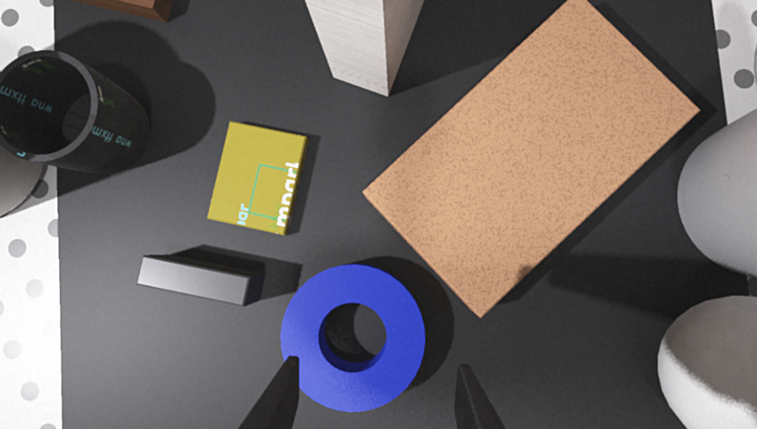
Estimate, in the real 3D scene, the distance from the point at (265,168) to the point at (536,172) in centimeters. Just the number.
13.0
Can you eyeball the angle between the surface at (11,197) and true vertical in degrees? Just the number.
0
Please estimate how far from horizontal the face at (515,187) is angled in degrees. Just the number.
0
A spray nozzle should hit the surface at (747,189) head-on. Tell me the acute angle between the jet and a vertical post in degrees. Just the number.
86
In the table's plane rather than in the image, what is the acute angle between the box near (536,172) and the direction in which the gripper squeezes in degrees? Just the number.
46
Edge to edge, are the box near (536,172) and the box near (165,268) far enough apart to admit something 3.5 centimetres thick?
yes
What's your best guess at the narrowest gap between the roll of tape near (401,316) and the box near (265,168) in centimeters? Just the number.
2.6
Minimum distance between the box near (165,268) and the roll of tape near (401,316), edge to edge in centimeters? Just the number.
1.8
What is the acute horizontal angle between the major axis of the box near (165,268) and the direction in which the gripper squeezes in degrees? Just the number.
9
